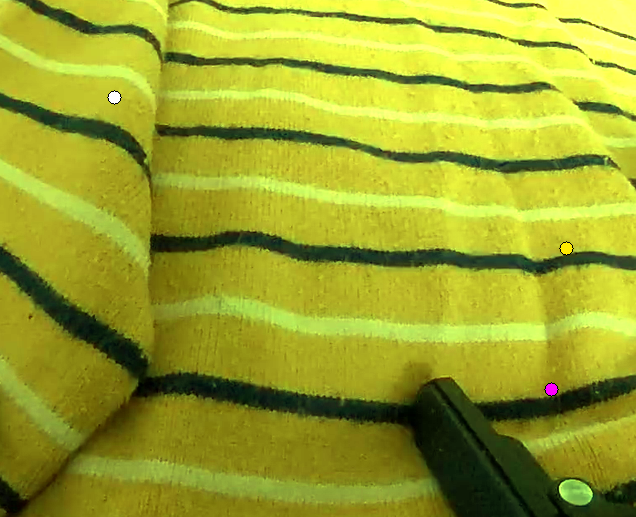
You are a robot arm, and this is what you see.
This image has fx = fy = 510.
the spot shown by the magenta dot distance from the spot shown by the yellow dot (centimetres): 4.5
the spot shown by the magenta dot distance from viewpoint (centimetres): 10.9
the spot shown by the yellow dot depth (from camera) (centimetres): 13.6
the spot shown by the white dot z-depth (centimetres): 12.7
